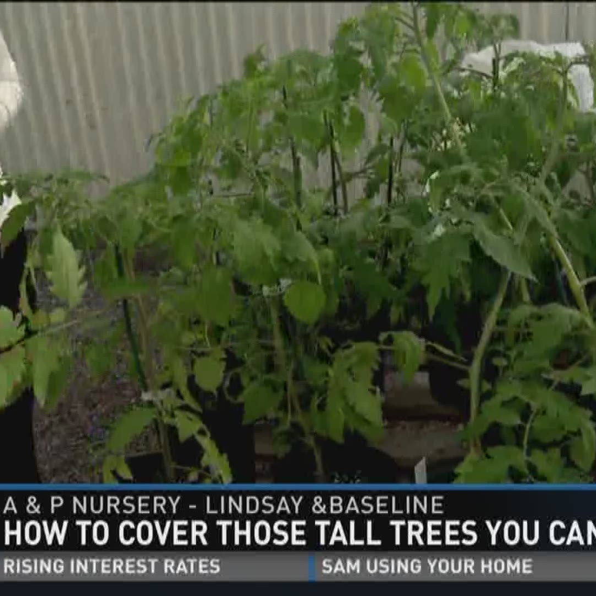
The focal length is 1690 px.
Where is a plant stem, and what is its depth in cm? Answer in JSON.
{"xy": [140, 367], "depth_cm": 192.5}
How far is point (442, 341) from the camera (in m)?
2.136
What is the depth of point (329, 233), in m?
2.041
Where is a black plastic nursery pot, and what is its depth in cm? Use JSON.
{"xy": [337, 463], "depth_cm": 214.2}
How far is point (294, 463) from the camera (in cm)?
212.6
